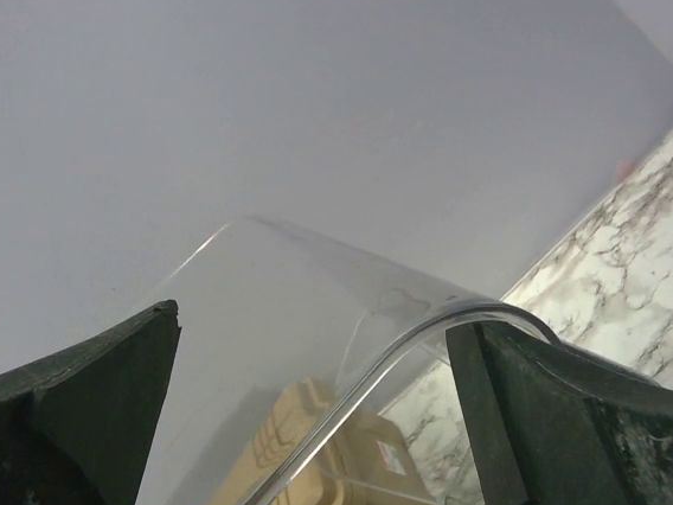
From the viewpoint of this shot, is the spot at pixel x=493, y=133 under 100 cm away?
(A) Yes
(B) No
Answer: (A) Yes
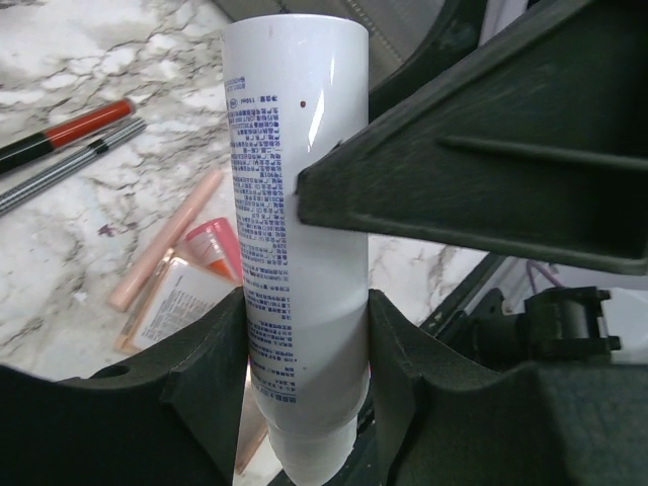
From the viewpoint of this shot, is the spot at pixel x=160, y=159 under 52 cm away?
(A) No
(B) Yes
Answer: (B) Yes
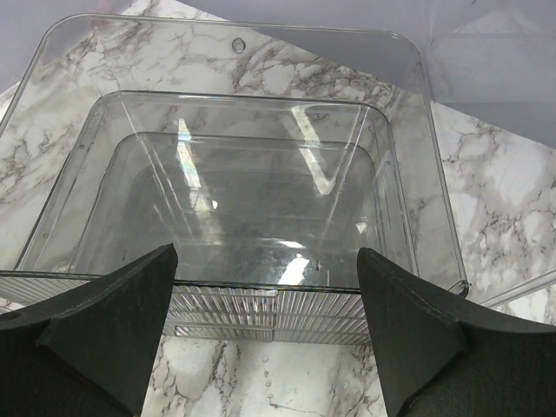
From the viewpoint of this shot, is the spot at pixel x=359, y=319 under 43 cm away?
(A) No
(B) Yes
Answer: (B) Yes
